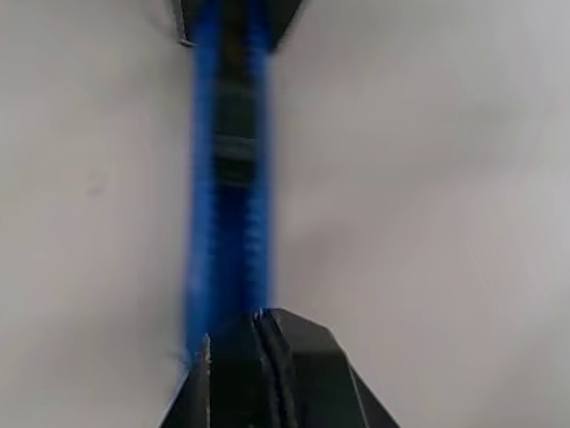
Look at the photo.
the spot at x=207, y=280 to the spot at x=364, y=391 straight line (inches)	1.7
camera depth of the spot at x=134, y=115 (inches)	5.1
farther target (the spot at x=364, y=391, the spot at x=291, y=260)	spot at x=291, y=260
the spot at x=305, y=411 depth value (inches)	2.6
